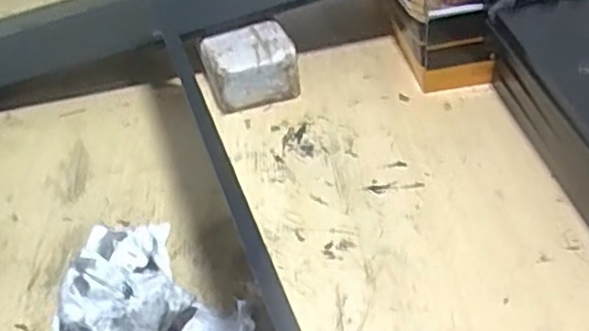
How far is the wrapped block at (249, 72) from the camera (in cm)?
88.2
